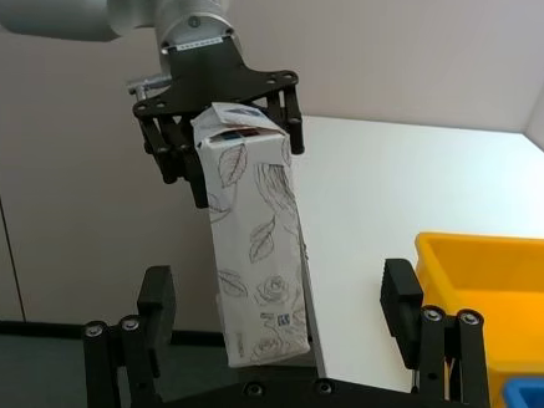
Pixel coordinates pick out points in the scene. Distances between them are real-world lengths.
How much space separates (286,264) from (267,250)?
0.011 meters

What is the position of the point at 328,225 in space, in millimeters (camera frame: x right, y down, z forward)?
(74, 29, 651)

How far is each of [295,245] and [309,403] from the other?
8.6 centimetres

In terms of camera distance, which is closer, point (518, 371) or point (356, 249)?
point (518, 371)

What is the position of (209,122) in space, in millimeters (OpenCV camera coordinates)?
(-26, -33, 202)

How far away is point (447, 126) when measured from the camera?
972 millimetres

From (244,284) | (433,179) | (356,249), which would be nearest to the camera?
(244,284)

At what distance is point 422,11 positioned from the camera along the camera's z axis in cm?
86.2

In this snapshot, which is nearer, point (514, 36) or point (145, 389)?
point (145, 389)

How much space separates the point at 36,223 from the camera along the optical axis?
0.985 meters

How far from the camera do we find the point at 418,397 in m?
0.117

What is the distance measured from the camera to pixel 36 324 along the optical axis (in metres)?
1.145

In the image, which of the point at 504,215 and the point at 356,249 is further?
the point at 504,215

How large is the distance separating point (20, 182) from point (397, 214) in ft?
2.315

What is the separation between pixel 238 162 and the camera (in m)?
0.178

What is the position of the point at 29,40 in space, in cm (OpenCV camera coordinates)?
(-39.1, -26.4, 78.5)

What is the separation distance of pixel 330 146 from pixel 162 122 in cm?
63.5

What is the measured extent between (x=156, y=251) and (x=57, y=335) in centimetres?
37.7

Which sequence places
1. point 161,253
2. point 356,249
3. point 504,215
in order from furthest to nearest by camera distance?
point 161,253, point 504,215, point 356,249

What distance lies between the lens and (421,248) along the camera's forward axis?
0.523m

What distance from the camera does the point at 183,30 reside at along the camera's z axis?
0.318 meters

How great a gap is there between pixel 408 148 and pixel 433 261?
40.0cm

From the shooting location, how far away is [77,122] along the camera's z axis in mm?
866
